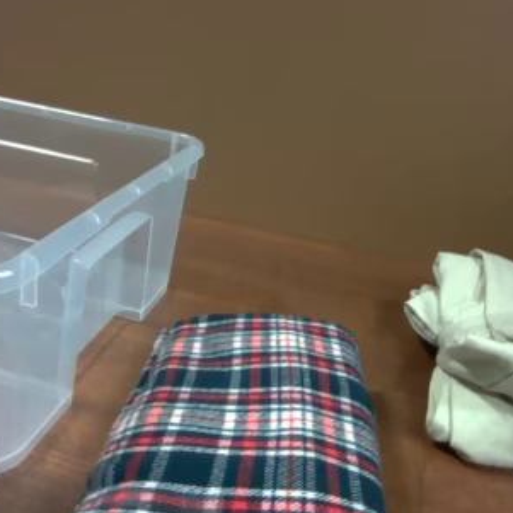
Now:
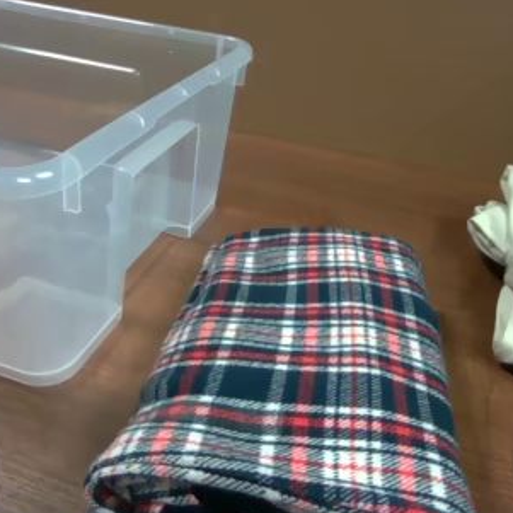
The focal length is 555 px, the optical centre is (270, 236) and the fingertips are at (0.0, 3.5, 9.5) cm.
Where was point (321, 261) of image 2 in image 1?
[264, 347]
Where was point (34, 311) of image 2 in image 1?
out of view
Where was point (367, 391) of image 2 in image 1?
[302, 473]
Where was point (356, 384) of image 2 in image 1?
[292, 467]
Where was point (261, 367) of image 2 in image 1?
[204, 452]
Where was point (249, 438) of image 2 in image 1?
out of view
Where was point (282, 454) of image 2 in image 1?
out of view
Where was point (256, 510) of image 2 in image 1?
out of view
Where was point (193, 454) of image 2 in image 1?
out of view
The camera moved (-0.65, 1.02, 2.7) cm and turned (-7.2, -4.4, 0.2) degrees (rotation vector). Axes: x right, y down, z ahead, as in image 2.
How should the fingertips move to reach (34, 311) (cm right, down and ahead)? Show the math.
Match in image 1: out of view, so can't triangulate
Depth by eye ≈ 26.6 cm
Right of the camera = (x - centre x) · depth / focal length = (34 - 270) · 26.6 / 555 = -11.3 cm
Down from the camera = (y - centre y) · depth / focal length = (311 - 236) · 26.6 / 555 = 3.6 cm
From the fingertips = (right, down, depth) - fingertips = (-11.3, 3.6, 26.6) - (0.0, 3.5, 9.5) = (-11.3, 0.1, 17.1) cm
Is that point where the fingertips would close? no
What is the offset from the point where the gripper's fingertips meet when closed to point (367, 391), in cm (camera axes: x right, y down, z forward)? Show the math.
Match in image 1: (302, 473)
Lens distortion: small
Without the rotation = (302, 473) rotated by (7.2, 4.4, -0.2) degrees = (343, 396)
Parallax in x = 343 - 367 = -24 px
Pixels from centre = 343 - 270 = 73 px
Depth = (focal length · move right - pixels from centre · move ahead) / parallax = (555 · (-0.65) - 73 · 2.7) / (-24) = (-360.75 - 197.1) / (-24) = -557.85 / (-24) = 23.2 cm
Right of the camera = (x - centre x) · depth / focal length = (367 - 270) · 23.2 / 555 = 4.1 cm
Down from the camera = (y - centre y) · depth / focal length = (391 - 236) · 23.2 / 555 = 6.5 cm
From the fingertips = (right, down, depth) - fingertips = (4.1, 6.5, 23.2) - (0.0, 3.5, 9.5) = (4.1, 3.0, 13.7) cm
Is that point where the fingertips would close? no
